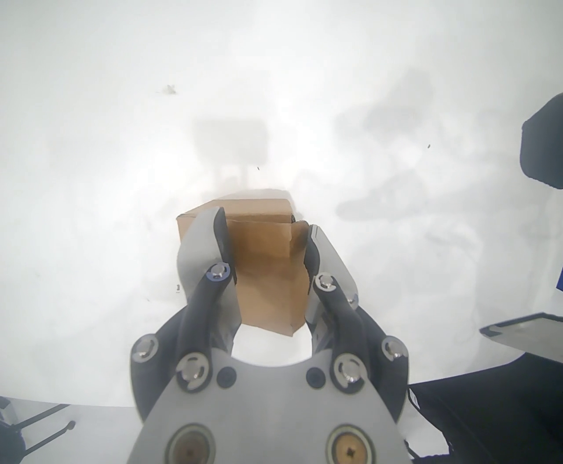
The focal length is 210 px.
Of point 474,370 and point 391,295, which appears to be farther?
point 474,370

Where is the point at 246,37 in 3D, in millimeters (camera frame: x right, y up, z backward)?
(-24, 171, -176)

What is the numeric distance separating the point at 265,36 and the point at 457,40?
0.182m

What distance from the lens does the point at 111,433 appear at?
1.415 m

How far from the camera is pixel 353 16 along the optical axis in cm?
17.1

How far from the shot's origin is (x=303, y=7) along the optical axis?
0.555ft

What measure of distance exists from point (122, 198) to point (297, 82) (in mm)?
210

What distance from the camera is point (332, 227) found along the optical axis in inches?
9.05

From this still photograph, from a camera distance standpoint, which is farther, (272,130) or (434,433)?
(434,433)

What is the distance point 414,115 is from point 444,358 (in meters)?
0.335

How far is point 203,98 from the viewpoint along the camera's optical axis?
0.626 feet

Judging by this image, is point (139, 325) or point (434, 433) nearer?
point (139, 325)

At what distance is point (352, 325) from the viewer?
0.071 metres

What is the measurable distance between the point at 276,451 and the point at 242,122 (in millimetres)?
219

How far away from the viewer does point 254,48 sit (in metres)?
0.179

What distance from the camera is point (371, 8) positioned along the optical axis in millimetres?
169

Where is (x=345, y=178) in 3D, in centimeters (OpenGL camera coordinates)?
(7.3, 5.5, -21.4)
